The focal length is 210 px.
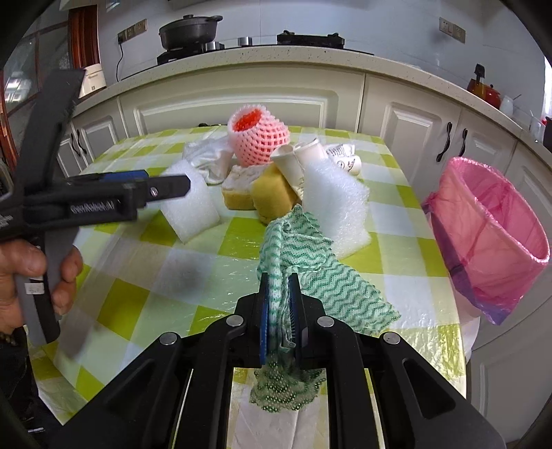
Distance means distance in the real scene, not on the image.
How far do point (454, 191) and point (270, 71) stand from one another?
448 mm

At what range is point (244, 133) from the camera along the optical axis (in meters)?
0.234

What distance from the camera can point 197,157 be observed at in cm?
26.6

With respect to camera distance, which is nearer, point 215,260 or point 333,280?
point 333,280

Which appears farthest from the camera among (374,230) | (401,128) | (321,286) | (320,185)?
(401,128)

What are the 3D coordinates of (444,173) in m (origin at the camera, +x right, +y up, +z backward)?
(0.242, 0.079, -0.230)

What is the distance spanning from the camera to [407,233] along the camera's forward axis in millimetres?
227

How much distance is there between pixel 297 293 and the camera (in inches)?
3.90

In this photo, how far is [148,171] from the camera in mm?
344

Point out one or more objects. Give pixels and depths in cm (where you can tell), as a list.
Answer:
- pink-lined trash bin (489,227)
- green wavy-patterned cloth (304,249): 14.5 cm

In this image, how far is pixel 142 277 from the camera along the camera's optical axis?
0.619 ft

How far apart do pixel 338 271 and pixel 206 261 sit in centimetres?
13.0

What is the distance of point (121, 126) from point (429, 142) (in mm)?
977

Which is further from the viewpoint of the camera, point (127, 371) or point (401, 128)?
point (401, 128)

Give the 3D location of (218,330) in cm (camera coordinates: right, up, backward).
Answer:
(-2.2, -3.8, -7.2)

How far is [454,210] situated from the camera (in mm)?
203

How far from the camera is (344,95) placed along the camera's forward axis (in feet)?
1.372

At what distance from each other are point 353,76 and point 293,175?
37.6 centimetres
